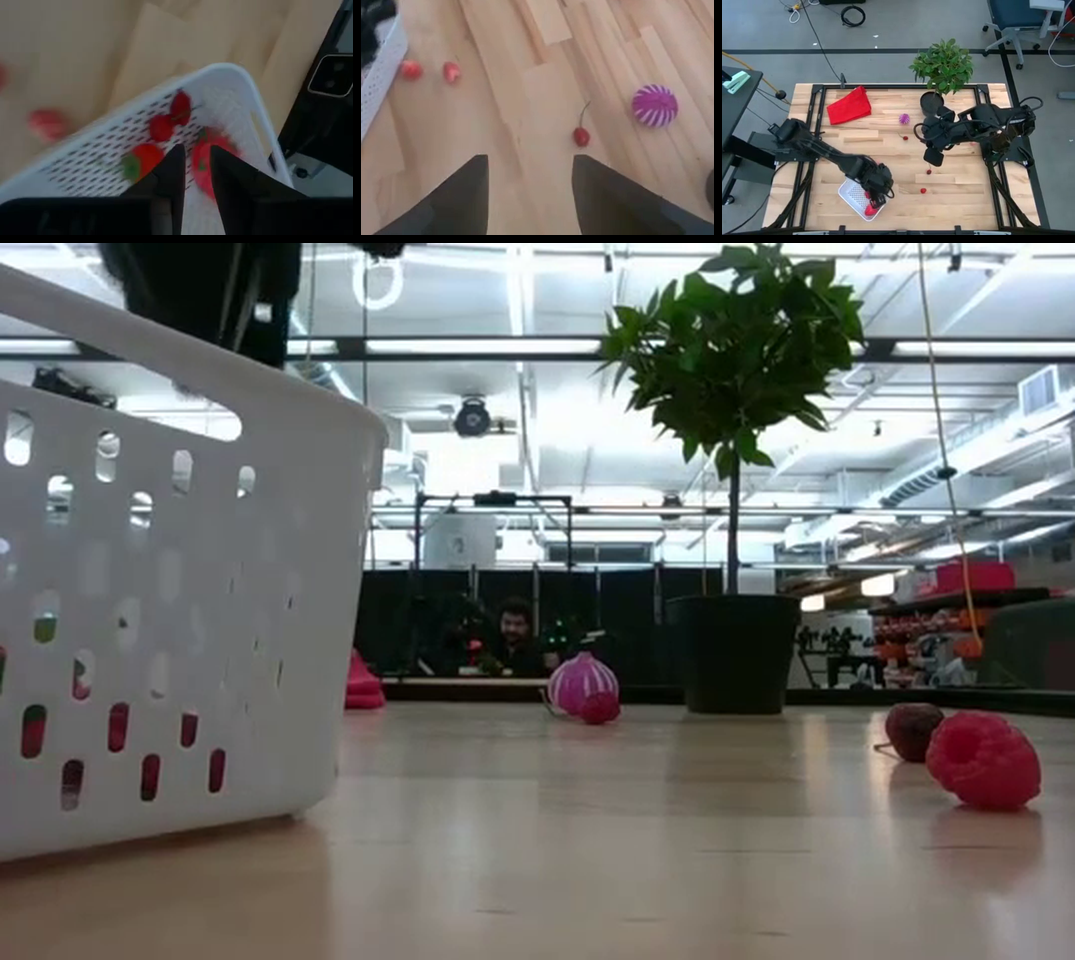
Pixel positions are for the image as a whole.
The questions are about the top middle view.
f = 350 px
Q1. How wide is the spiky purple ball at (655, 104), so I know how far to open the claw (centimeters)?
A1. 5.5 centimeters

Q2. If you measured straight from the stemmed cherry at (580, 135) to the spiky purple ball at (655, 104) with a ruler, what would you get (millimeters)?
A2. 100 millimeters

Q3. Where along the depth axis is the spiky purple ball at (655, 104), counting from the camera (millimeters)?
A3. 432 millimeters

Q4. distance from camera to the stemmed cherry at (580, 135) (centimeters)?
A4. 45.1 centimeters

